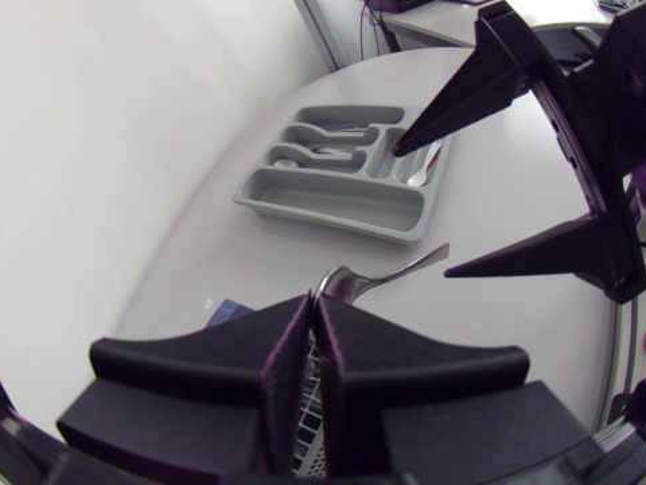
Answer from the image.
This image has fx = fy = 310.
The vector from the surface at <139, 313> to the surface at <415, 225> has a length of 23.9in.
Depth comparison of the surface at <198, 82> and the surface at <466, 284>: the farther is the surface at <198, 82>.
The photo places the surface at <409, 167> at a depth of 19.0in.
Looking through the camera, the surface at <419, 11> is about 36.0in away.
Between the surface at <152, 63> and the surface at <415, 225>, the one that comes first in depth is the surface at <415, 225>.
